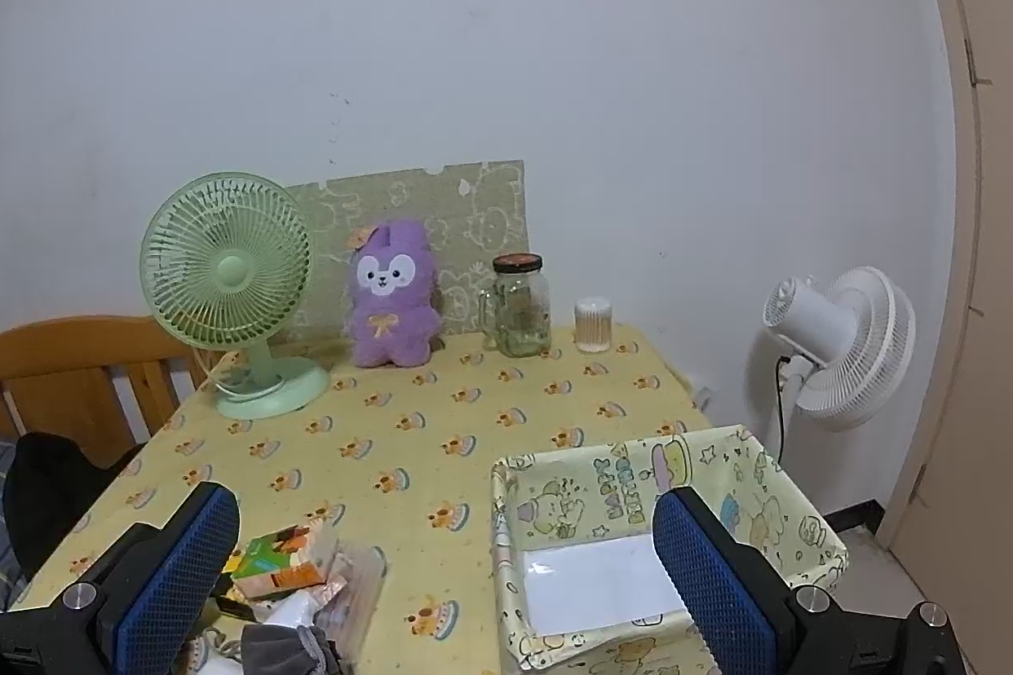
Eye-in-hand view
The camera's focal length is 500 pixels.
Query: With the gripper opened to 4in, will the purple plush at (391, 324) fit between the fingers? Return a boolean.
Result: false
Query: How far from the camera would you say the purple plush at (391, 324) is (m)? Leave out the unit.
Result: 0.731
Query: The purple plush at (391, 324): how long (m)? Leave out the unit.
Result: 0.222
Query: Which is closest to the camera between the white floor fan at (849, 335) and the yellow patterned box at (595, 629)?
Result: yellow patterned box
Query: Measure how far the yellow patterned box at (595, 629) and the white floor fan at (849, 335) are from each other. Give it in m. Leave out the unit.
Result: 0.737
